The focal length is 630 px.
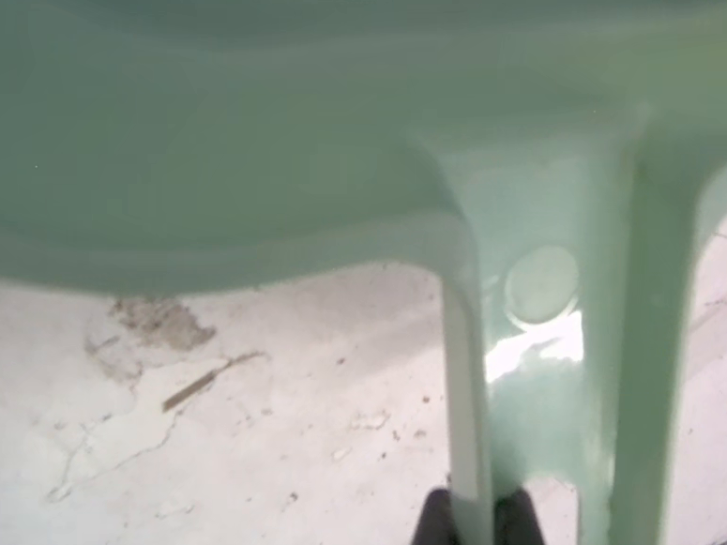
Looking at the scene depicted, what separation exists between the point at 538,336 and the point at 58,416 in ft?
0.260

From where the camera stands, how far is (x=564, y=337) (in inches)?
3.01

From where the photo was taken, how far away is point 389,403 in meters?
0.132

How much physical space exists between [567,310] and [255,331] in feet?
0.181

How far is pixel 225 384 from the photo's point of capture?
0.118 m

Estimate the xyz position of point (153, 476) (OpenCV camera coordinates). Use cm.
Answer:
(-3.6, 3.3, 13.1)

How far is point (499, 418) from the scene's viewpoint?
0.265ft

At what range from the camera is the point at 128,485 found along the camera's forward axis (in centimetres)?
13.1

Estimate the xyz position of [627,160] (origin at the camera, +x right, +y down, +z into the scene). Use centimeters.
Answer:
(2.9, -1.1, 6.5)

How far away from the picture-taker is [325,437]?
0.134 metres

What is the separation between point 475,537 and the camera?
81 mm

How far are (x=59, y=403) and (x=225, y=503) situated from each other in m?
0.041

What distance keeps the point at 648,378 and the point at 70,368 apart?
3.34 inches

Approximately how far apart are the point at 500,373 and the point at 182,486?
0.079 m

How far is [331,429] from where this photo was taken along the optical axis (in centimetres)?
13.3

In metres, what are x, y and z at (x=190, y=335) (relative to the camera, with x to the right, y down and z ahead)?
(-0.026, 0.008, 0.109)

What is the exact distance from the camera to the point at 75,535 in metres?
0.137
